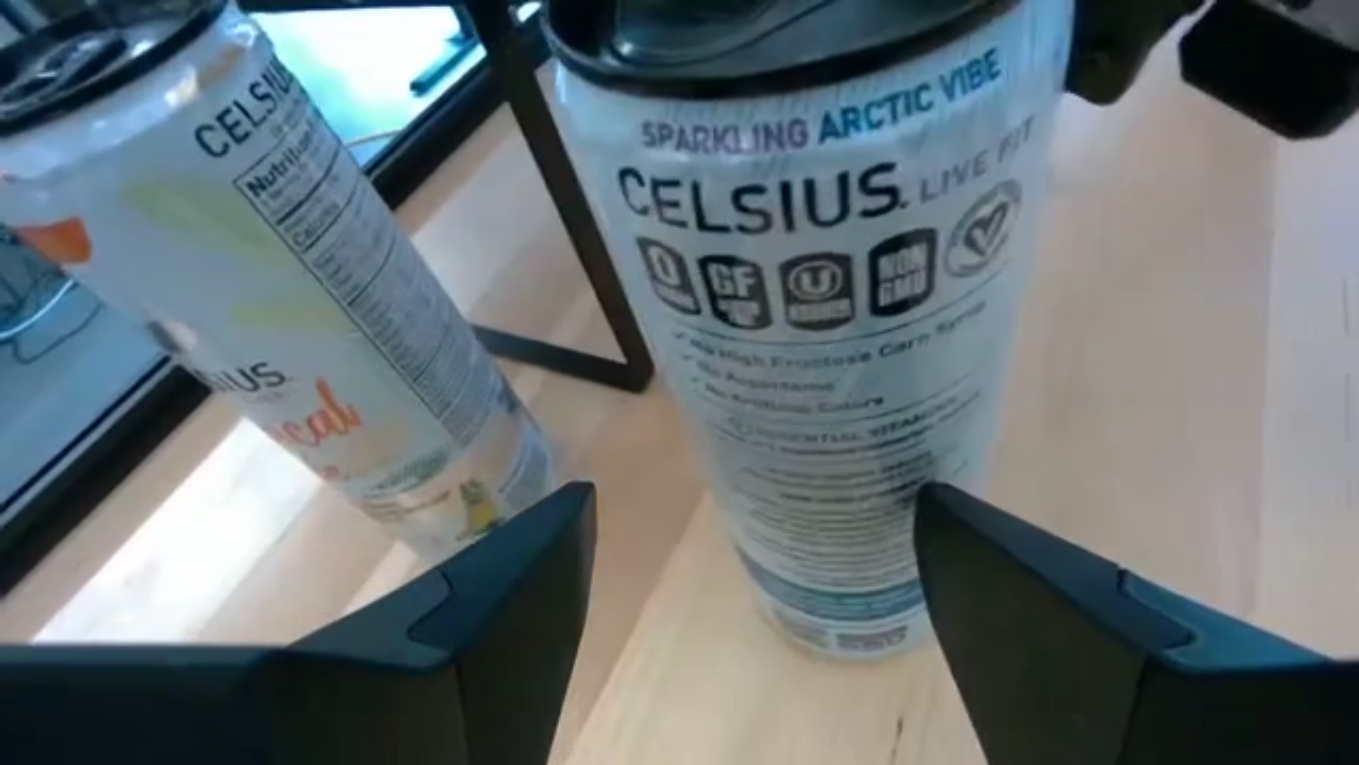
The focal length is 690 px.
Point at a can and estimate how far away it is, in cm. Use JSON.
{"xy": [185, 188], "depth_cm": 11.5}
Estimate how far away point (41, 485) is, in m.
0.27
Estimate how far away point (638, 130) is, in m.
0.07
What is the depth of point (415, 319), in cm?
16.0
